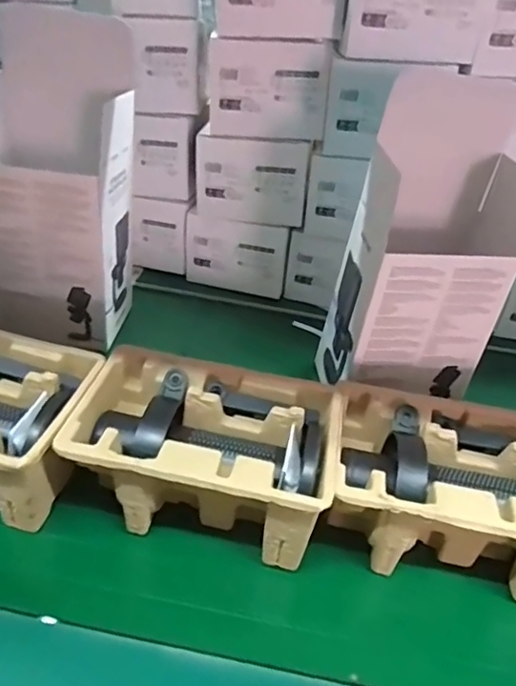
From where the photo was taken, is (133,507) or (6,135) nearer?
(133,507)

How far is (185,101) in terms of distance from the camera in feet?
2.414

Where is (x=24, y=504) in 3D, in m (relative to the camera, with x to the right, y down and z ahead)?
(-0.194, 0.134, 0.458)

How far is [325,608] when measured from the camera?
0.539m

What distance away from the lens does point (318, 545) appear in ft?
1.783

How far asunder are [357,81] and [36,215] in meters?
0.411

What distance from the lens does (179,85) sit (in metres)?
0.710

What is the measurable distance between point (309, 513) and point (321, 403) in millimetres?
127

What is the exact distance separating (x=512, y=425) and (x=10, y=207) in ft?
1.848

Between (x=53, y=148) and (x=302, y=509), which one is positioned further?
(x=53, y=148)

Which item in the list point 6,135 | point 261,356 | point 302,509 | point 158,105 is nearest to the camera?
point 302,509

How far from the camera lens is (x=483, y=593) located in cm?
52.7

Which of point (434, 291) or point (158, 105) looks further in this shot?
point (158, 105)

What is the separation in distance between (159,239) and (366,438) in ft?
1.476

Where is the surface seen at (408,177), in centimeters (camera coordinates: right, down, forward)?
(16.7, -18.4, 61.1)

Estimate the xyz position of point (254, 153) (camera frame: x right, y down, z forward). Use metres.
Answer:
(-0.005, -0.250, 0.720)

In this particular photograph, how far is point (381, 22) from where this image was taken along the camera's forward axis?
1.989 ft

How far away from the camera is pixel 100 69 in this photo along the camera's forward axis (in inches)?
24.56

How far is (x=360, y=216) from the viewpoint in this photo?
59.9cm

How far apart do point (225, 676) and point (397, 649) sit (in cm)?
20.2

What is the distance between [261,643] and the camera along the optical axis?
0.534 meters

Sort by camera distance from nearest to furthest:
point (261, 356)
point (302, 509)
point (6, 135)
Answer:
point (302, 509), point (6, 135), point (261, 356)

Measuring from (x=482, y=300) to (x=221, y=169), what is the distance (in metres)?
0.373
